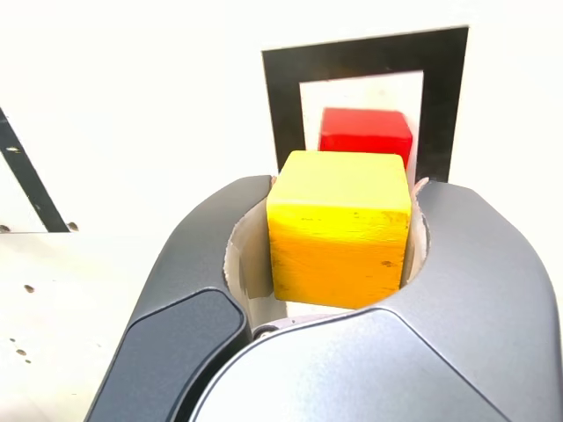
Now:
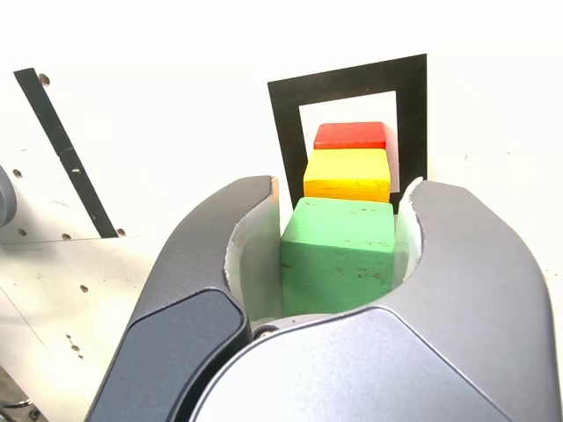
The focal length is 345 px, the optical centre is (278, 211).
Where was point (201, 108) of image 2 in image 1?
[174, 79]
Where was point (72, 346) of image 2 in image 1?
[17, 350]
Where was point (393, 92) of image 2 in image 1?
[420, 73]
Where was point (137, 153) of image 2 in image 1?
[92, 132]
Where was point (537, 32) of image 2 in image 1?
out of view
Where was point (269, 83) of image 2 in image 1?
[264, 53]
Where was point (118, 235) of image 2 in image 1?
[69, 229]
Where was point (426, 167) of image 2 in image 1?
[449, 166]
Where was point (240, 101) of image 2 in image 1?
[225, 73]
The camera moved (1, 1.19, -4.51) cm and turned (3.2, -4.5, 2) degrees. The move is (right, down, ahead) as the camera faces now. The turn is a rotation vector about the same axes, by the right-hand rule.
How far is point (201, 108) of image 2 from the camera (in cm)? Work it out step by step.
Same point in image 1: (174, 79)
Lens distortion: small
Without the rotation = (174, 79) rotated by (-3.2, 4.5, -2) degrees = (201, 106)
Shift in y = 106 - 108 = -2 px, too small to triangulate
Depth by eye: about 24.2 cm
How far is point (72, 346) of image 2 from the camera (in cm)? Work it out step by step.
Same point in image 1: (17, 350)
Lens distortion: small
Without the rotation = (17, 350) rotated by (-3.2, 4.5, -2) degrees = (57, 373)
Shift in y = 373 - 346 = 27 px
Pixels from centre = 373 - 211 = 162 px
Depth = (focal length * move down - pixels from centre * move ahead) / shift = (345 * 1.19 - 162 * (-4.51)) / 27 = (410.55 - (-730.62)) / 27 = 1141.17 / 27 = 42.3 cm
